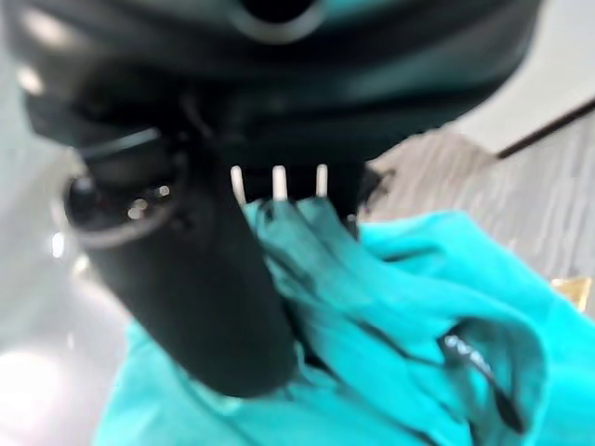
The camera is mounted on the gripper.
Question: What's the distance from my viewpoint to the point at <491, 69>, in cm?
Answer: Roughly 5.2 centimeters.

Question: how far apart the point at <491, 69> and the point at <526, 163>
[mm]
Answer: Somewhere around 1732 millimeters.

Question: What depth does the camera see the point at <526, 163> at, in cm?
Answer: Roughly 136.3 centimeters.

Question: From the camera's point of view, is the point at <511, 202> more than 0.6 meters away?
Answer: yes

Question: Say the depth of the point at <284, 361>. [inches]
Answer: 3.4 inches.

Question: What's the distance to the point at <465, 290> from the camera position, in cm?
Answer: Estimated at 9.8 centimeters.

